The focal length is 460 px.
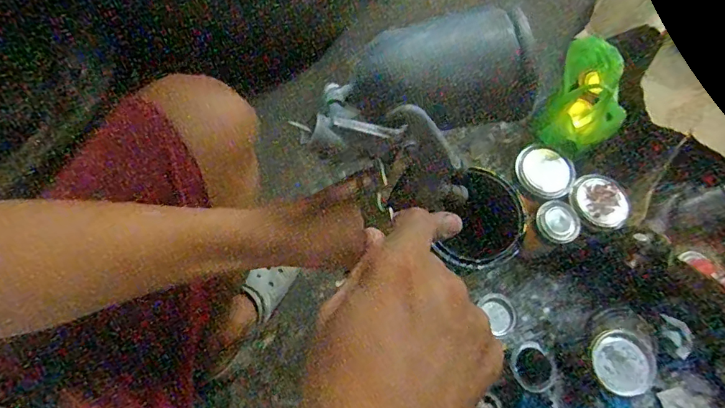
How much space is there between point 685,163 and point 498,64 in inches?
27.97

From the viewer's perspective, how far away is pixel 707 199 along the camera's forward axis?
869mm

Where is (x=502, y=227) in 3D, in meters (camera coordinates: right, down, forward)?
(0.208, 0.036, 0.690)

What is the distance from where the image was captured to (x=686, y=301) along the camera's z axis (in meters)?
0.778

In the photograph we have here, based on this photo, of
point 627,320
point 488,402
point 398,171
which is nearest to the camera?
point 398,171

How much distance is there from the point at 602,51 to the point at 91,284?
0.802 metres

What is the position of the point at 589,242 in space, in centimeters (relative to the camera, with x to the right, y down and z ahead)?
(39.4, 6.7, 80.7)

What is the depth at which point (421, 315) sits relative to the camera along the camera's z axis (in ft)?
0.685

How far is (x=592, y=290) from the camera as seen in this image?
82.4cm

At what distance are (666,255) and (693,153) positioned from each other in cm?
19.9

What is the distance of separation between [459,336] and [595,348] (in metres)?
0.592

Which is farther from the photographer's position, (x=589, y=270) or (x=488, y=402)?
(x=589, y=270)

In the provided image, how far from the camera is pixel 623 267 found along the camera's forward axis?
81.2 cm

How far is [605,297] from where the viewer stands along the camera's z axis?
2.685ft

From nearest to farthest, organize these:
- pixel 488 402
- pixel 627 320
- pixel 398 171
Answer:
pixel 398 171 < pixel 488 402 < pixel 627 320

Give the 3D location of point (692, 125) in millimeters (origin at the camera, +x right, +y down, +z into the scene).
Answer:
(580, -137, 816)

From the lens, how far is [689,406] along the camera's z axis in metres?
0.790

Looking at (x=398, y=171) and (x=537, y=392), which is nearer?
(x=398, y=171)

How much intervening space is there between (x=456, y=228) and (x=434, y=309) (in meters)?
0.133

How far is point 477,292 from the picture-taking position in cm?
85.7

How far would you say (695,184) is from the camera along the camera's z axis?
83.8 centimetres

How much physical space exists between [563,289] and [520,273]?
0.078 meters

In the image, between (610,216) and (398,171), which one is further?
(610,216)
